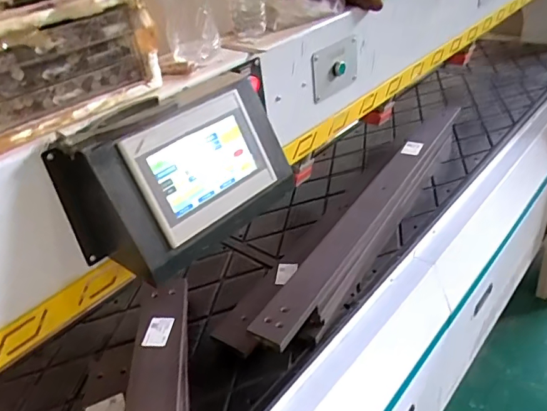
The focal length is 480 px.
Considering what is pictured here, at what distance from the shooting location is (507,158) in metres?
1.370

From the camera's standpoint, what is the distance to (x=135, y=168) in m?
0.588

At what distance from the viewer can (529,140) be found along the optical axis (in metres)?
1.428

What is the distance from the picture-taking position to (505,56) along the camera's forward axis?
7.230 feet

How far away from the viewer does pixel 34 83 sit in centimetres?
57.2

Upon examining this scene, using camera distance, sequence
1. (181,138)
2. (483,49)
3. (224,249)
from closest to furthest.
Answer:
1. (181,138)
2. (224,249)
3. (483,49)

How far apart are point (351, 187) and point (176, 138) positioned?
27.26 inches

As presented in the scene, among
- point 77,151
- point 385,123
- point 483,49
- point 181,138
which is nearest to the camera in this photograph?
point 77,151

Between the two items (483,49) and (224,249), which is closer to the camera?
(224,249)

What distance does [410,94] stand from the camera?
65.99 inches

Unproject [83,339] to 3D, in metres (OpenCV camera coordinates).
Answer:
(-0.376, 0.266, 0.942)

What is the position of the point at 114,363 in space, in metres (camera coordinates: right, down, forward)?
(-0.277, 0.274, 0.829)

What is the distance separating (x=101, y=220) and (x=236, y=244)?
1.662 feet

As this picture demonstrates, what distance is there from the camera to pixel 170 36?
77.1 centimetres

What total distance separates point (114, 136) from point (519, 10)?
1.781 meters

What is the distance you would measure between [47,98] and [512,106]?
4.721ft

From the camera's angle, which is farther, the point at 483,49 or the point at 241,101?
the point at 483,49

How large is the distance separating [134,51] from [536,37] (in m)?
2.132

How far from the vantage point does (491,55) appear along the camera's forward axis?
2.135 metres

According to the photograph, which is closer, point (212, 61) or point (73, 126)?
point (73, 126)

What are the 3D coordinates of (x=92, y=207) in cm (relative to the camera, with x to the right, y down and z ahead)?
(-22.6, 0.3, 59.6)

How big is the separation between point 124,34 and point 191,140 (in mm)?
169

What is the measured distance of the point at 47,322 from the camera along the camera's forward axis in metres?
0.634
